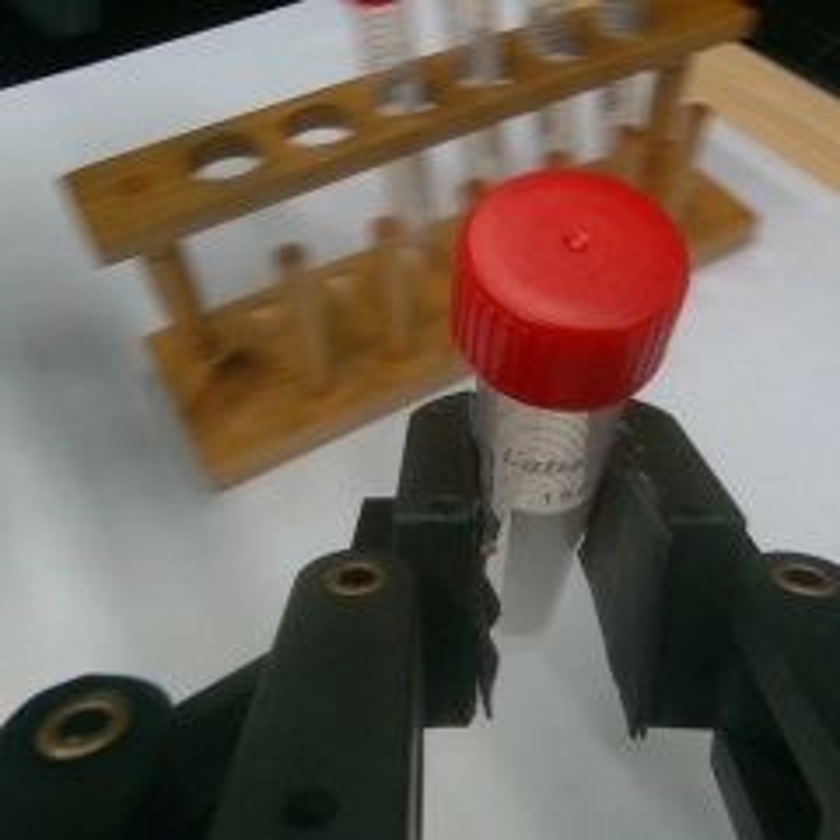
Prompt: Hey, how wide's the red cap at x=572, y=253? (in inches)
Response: 0.6

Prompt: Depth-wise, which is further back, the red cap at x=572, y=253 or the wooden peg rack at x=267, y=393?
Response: wooden peg rack

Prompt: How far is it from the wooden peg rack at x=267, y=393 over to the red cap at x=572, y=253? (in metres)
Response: 0.216

